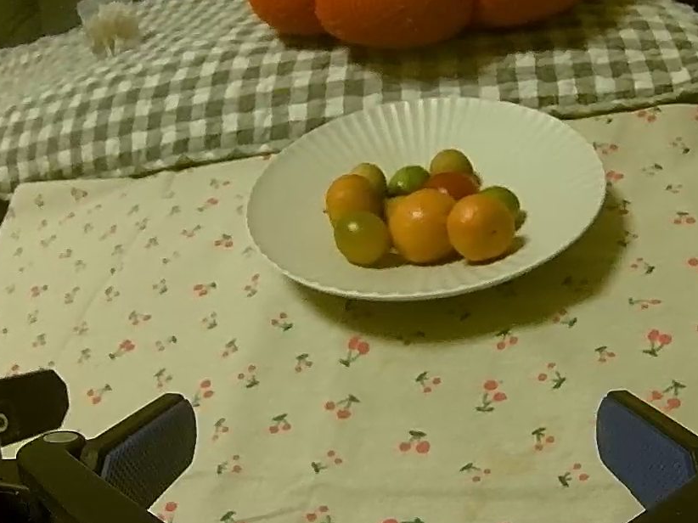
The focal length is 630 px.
Query: To slip past the white ribbed plate located at (x=526, y=152) without contact, should the gripper travel along the left or right part of the frame?
(1) left
(2) right
Result: (1)
Query: What sign is the white ribbed plate located at (x=526, y=152)'s horizontal offset from centre if rightward counts as positive, negative or positive?
(1) negative
(2) positive
Result: (2)
